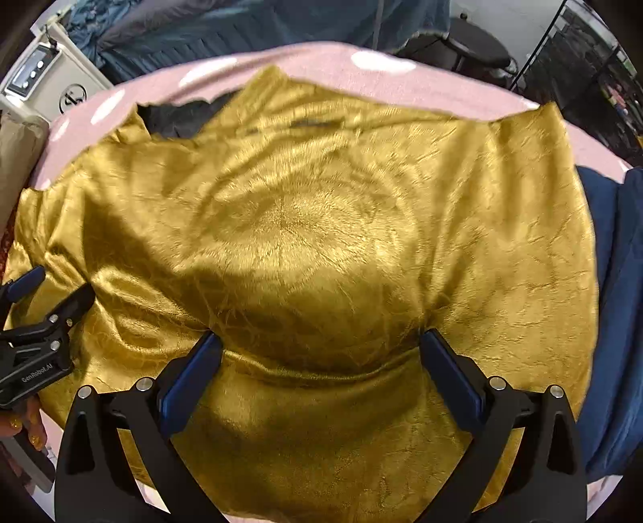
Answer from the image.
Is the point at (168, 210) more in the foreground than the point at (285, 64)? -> yes
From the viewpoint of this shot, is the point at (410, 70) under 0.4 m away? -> yes
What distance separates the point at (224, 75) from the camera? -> 0.187 m
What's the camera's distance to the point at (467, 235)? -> 0.114 m
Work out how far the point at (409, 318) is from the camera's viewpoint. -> 0.105 m
